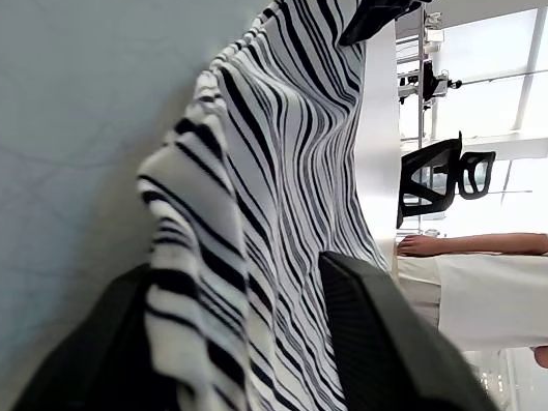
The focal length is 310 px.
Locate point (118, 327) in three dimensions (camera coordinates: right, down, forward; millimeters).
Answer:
(-31, 24, 61)

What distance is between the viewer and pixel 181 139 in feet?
0.272

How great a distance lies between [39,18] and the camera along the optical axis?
70mm

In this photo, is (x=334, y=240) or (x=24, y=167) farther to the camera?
(x=334, y=240)

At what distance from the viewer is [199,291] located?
7.6 cm

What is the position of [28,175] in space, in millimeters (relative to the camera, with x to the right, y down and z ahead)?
(-52, -6, 66)

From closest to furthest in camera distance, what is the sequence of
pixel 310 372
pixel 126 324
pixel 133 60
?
1. pixel 126 324
2. pixel 133 60
3. pixel 310 372

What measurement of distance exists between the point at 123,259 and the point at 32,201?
0.95 inches

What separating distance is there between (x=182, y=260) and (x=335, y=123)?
135mm

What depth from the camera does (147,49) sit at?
9.4cm

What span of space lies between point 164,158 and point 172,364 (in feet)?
0.162

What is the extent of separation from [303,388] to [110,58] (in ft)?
0.520

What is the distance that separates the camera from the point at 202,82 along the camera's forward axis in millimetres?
103

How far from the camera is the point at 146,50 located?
94 mm

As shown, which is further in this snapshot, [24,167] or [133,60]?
[133,60]

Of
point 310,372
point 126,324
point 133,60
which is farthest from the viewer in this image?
point 310,372

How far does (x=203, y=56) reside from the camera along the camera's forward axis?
111 mm

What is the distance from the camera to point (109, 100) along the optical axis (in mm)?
83

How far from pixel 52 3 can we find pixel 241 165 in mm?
61

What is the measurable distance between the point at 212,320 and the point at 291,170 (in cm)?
8.5

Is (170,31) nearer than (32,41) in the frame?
No

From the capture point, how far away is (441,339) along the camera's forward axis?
0.200 feet

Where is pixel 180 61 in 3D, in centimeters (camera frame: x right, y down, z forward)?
(-3.0, -4.6, 10.4)
